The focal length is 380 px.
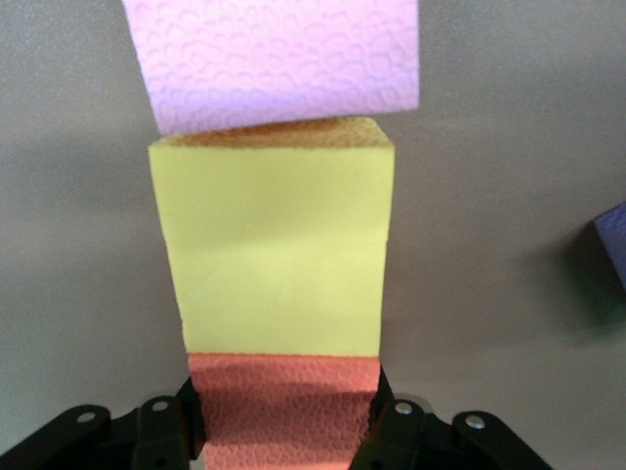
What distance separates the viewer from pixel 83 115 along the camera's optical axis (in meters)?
0.143

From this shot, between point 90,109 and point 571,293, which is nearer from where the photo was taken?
point 90,109

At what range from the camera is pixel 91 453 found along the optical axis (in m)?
0.100

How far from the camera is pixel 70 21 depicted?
5.09 inches

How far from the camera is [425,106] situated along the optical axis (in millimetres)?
138

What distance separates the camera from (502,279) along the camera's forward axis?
6.60 inches

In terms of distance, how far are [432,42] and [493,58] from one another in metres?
0.022

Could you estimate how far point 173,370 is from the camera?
19.6cm

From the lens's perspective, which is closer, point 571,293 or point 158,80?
point 158,80

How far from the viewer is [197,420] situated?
0.406ft

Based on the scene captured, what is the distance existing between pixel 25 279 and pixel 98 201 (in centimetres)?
5.9

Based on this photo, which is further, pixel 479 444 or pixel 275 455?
pixel 275 455

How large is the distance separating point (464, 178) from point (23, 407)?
10.19 inches

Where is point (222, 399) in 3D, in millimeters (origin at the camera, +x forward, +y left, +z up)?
(119, 30, -51)

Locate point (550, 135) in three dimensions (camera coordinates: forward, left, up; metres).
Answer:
(0.141, -0.088, 0.039)

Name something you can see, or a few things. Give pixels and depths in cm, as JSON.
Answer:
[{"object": "orange block", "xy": [284, 407], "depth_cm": 11.9}]

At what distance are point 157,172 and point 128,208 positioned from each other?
7.9cm

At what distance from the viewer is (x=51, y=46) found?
5.24 inches
